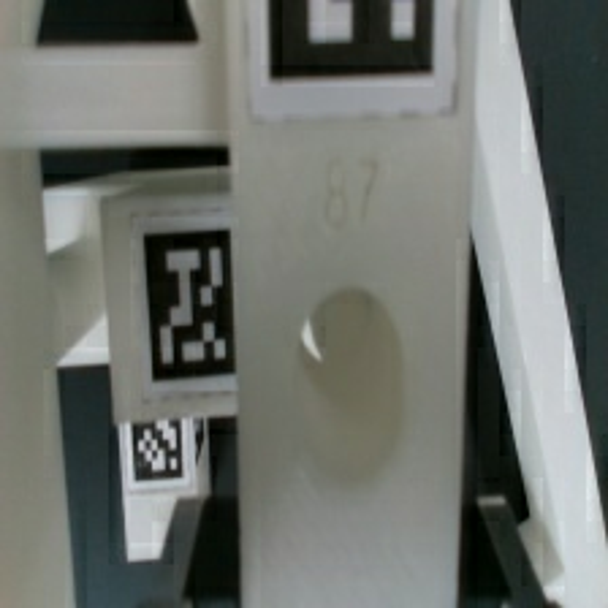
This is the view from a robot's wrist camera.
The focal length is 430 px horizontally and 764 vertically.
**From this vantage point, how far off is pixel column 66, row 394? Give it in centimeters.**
About 20.3 cm

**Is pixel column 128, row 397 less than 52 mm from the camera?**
No

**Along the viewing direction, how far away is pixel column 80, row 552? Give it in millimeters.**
About 211 mm

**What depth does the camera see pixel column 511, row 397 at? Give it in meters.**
About 0.203 m

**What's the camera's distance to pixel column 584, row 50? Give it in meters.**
About 0.193 m

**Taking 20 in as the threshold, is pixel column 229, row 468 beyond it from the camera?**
No

